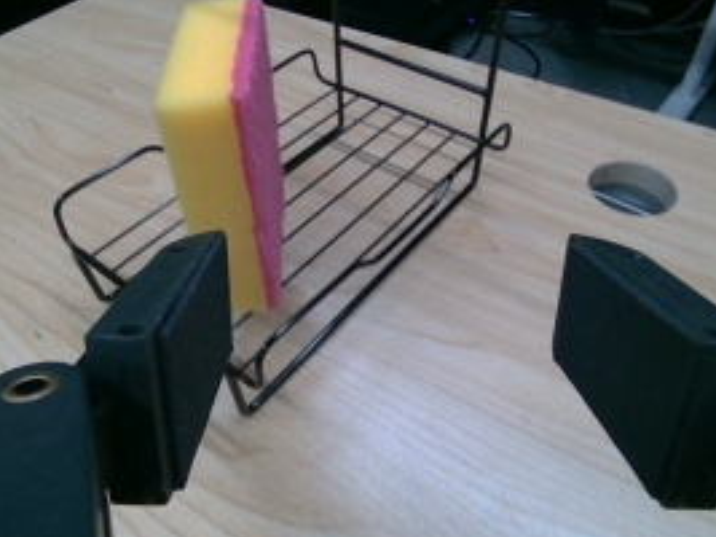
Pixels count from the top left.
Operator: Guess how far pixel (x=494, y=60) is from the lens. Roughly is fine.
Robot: 29 centimeters.
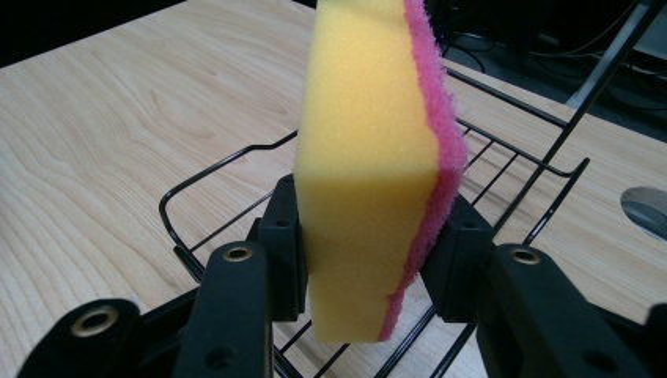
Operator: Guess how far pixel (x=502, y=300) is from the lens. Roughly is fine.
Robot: 7 centimeters.
